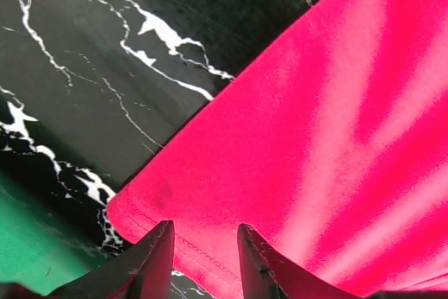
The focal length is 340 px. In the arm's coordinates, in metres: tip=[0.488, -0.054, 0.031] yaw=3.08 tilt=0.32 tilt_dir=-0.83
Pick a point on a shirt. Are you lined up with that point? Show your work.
Shirt: pixel (347, 130)
Spot straight below the gripper: (211, 211)
Error right in the image ≈ 0.049 m
Error up in the image ≈ 0.048 m
Image right, in the arm's axes = (cos(yaw), sin(yaw)) = (cos(3.08), sin(3.08)) = (-0.998, 0.062)
Image up, in the arm's axes = (-sin(yaw), cos(yaw)) = (-0.062, -0.998)
Move = error right * image right + error up * image up = 0.049 * (-0.998, 0.062) + 0.048 * (-0.062, -0.998) = (-0.052, -0.045) m
New position = tip + move = (0.488, -0.054) + (-0.052, -0.045) = (0.436, -0.099) m
Length of the move = sqrt((-0.052)^2 + (-0.045)^2) = 0.069 m
Lined up (within 0.02 m)? 0.069 >= 0.02, so no
